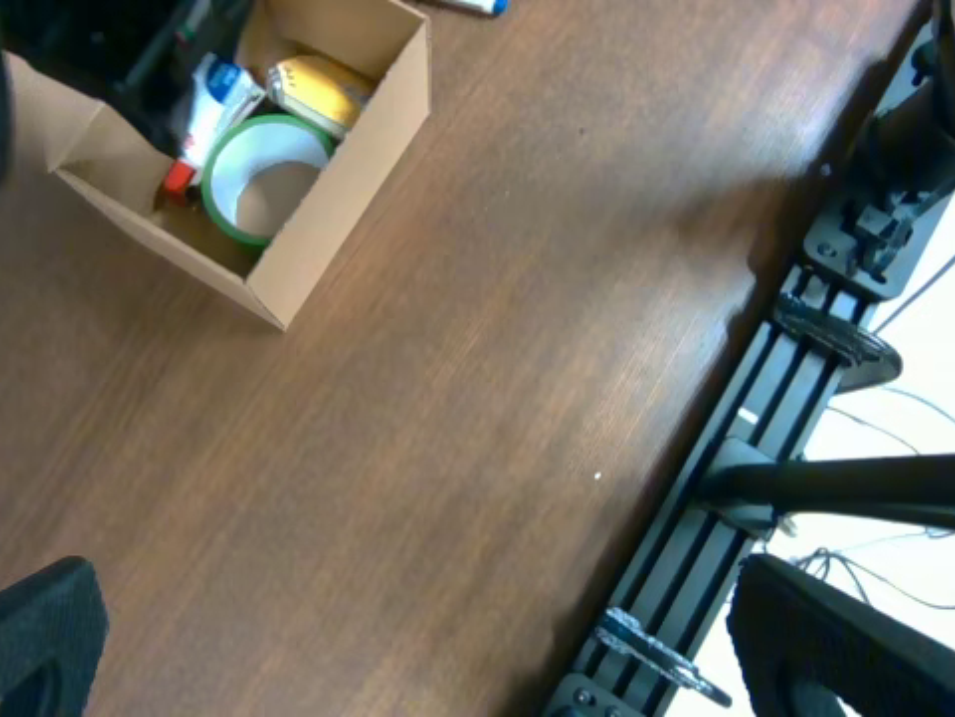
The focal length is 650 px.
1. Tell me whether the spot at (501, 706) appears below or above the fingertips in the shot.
The spot at (501, 706) appears below the fingertips in the shot.
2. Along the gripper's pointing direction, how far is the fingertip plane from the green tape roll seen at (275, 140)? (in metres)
It's 0.377 metres.
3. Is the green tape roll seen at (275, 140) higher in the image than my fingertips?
Yes.
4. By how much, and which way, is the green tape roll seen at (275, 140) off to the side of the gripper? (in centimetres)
Just about 9.9 centimetres to the left.
